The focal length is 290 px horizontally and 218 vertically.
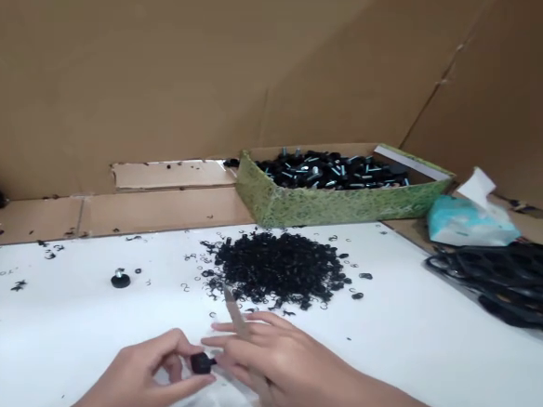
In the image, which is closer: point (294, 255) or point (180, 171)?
point (294, 255)

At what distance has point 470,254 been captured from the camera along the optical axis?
1.622 ft

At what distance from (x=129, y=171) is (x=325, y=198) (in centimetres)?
44.5

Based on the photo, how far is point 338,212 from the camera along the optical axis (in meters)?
0.54

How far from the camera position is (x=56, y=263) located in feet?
1.15

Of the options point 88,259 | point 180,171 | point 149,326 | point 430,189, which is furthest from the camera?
point 180,171

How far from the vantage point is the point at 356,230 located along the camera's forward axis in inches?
22.48

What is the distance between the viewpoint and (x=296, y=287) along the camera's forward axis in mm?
382

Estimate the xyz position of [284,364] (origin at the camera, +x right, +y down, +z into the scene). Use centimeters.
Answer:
(1.1, 15.4, 20.3)

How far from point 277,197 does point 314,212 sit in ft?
0.27

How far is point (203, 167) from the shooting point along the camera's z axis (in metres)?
0.76

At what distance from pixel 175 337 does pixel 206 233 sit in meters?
0.27

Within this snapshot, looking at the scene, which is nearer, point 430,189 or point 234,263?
point 234,263

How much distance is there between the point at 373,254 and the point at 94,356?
0.43m

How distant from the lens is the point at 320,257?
17.66 inches

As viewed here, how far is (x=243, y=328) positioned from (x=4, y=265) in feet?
1.20

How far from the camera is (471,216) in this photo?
0.53 meters

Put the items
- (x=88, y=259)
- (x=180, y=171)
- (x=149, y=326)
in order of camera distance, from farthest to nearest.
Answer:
(x=180, y=171), (x=88, y=259), (x=149, y=326)

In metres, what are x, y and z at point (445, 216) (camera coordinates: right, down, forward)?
(0.256, 0.031, 0.537)

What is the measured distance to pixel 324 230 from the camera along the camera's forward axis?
0.55 meters

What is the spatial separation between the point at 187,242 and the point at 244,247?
0.309ft

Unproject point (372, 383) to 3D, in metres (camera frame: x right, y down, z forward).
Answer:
(0.076, 0.181, 0.228)
